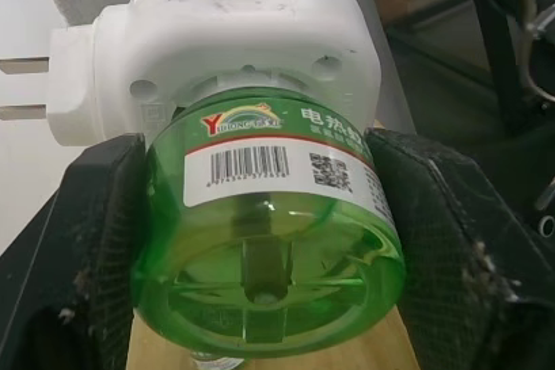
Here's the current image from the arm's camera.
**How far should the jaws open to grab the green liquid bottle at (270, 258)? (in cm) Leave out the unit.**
3.4

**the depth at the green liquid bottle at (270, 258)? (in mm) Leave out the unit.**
73

